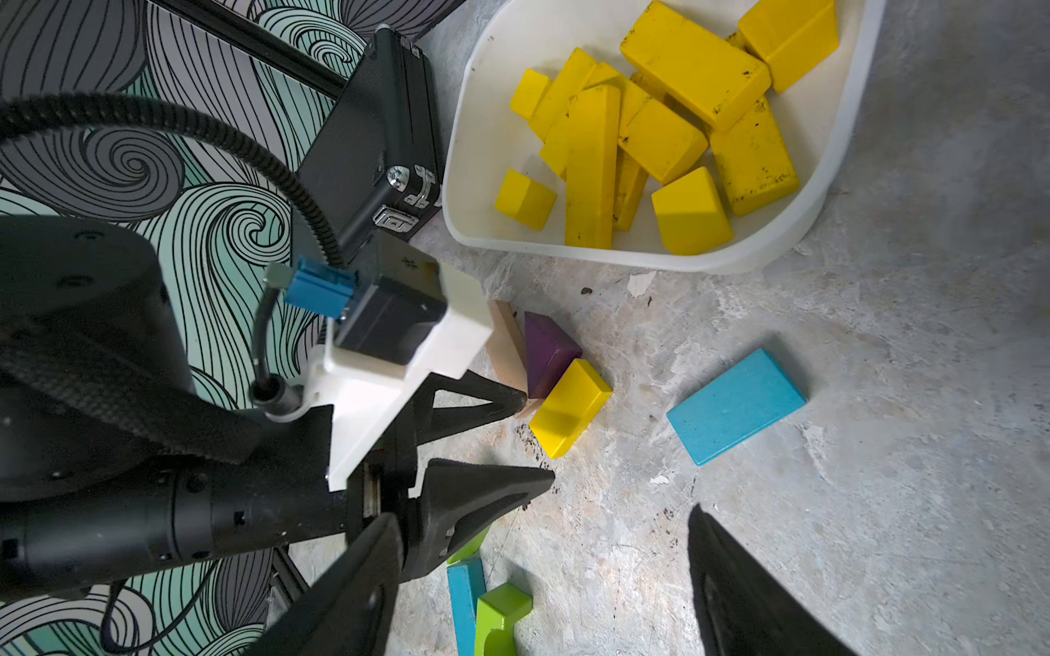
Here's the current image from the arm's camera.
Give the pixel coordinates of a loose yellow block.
(571, 405)

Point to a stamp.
I can't tell, because I don't see any stamp.

